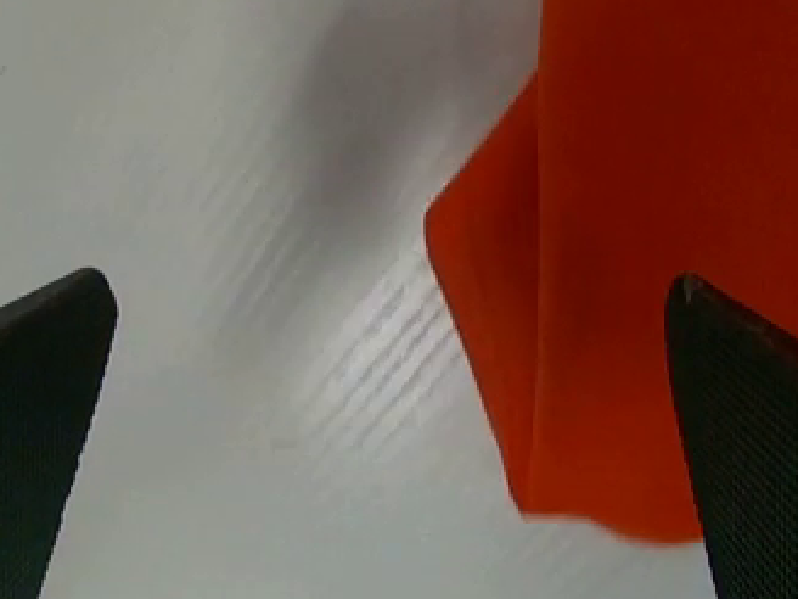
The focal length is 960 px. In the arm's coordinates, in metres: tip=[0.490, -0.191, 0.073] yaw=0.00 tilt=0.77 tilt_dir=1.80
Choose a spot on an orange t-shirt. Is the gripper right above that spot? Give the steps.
Orange t-shirt: at (787, 76)
Spot straight below the gripper: (430, 244)
Gap right in the picture ≈ 0.061 m
Gap up in the picture ≈ 0.034 m
Picture right, in the arm's axes = (cos(yaw), sin(yaw)) = (cos(0.00), sin(0.00)) = (1.000, 0.000)
Picture up, in the arm's axes = (-sin(yaw), cos(yaw)) = (0.000, 1.000)
Move = gap right · picture right + gap up · picture up = 0.061 · (1.000, 0.000) + 0.034 · (0.000, 1.000) = (0.061, 0.034) m
Goal = tip + move = (0.490, -0.191) + (0.061, 0.034) = (0.551, -0.157) m
Distance to move = √(0.061² + 0.034²) = 0.070 m
Lined up (within 0.02 m)? 0.070 ≥ 0.02, so no
